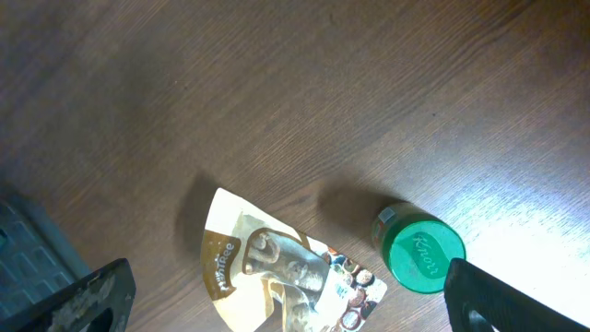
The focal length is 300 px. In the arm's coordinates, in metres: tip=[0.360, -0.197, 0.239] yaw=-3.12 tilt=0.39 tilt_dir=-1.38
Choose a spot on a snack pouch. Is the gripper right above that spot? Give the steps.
Snack pouch: pixel (265, 263)
Going straight down, the gripper lands at: (308, 185)
Offset right in the image ≈ -0.045 m
Offset up in the image ≈ -0.078 m
Image right, in the arm's axes = (cos(yaw), sin(yaw)) = (cos(-3.12), sin(-3.12)) = (-1.000, -0.022)
Image up, in the arm's axes = (-sin(yaw), cos(yaw)) = (0.022, -1.000)
Move = offset right · image right + offset up · image up = -0.045 · (-1.000, -0.022) + (-0.078) · (0.022, -1.000) = (0.043, 0.079) m
Goal = tip + move = (0.360, -0.197) + (0.043, 0.079) = (0.403, -0.118) m
Distance to move = √(0.043² + 0.079²) = 0.090 m
Lined up (within 0.02 m)? 0.090 ≥ 0.02, so no
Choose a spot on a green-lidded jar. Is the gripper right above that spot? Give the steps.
Green-lidded jar: pixel (418, 243)
Going straight down, the gripper lands at: (308, 185)
Offset right in the image ≈ 0.096 m
Offset up in the image ≈ -0.040 m
Image right, in the arm's axes = (cos(yaw), sin(yaw)) = (cos(-3.12), sin(-3.12)) = (-1.000, -0.022)
Image up, in the arm's axes = (-sin(yaw), cos(yaw)) = (0.022, -1.000)
Move = offset right · image right + offset up · image up = 0.096 · (-1.000, -0.022) + (-0.040) · (0.022, -1.000) = (-0.097, 0.038) m
Goal = tip + move = (0.360, -0.197) + (-0.097, 0.038) = (0.263, -0.159) m
Distance to move = √((-0.097)² + 0.038²) = 0.104 m
Lined up (within 0.02 m)? 0.104 ≥ 0.02, so no
